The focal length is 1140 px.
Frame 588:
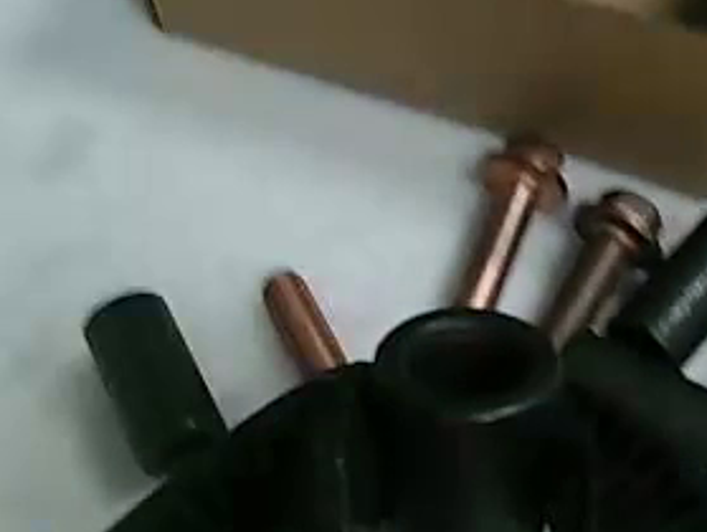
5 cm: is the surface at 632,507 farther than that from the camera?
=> Yes.
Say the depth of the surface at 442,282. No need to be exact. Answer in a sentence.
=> It's roughly 25 cm from the lens.
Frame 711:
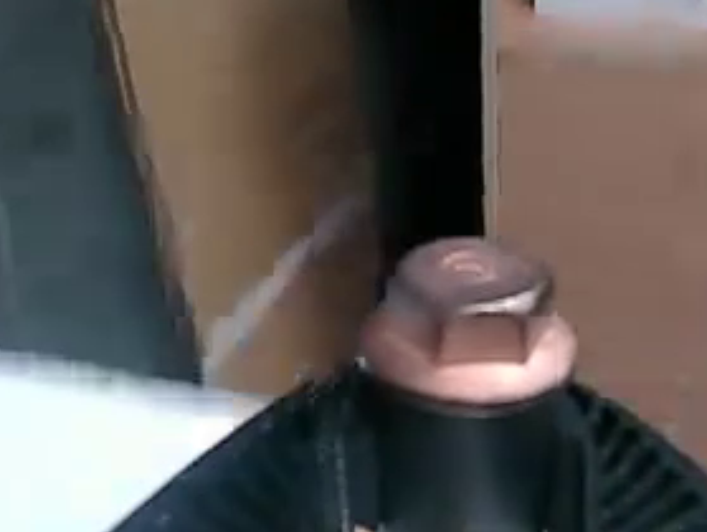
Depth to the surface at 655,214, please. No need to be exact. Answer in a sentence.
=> The surface at 655,214 sits about 115 cm away.
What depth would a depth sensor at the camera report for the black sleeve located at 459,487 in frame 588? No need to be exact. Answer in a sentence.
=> Its depth is about 13 cm.
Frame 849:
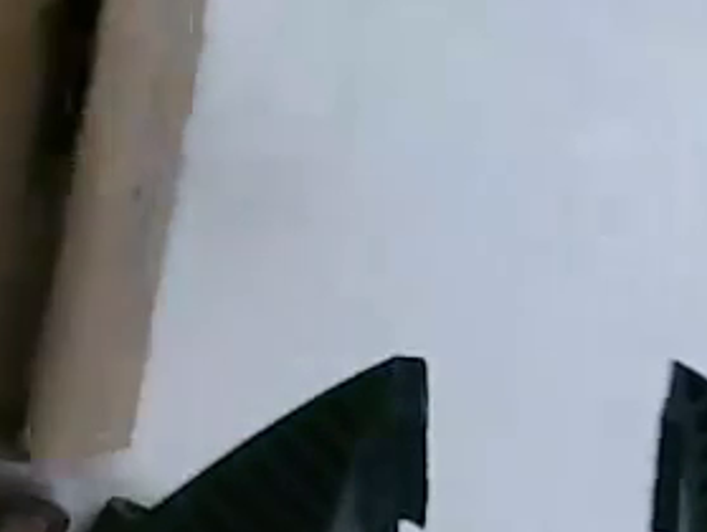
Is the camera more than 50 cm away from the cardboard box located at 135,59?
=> No.
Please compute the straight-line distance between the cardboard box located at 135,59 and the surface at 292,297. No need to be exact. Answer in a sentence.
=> The distance is about 6 cm.
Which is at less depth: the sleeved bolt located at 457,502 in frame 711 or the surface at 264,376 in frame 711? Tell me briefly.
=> the sleeved bolt located at 457,502 in frame 711
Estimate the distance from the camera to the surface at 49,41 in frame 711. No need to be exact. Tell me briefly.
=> Estimated at 108 cm.
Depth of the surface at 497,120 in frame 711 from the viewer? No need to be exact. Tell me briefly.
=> 115 cm from the camera.
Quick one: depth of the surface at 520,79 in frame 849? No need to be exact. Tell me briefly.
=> Estimated at 24 cm.
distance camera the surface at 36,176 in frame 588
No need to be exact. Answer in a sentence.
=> The depth is 28 cm.
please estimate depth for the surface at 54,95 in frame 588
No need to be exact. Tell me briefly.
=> 29 cm or so.
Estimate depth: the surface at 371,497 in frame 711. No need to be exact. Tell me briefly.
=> Close to 13 cm.
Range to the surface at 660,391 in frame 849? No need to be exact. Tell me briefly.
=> 23 cm.
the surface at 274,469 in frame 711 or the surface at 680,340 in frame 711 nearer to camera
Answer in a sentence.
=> The nearer one is the surface at 274,469 in frame 711.
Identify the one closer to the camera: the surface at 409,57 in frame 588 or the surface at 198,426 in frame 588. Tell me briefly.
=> Looks like the surface at 198,426 in frame 588.
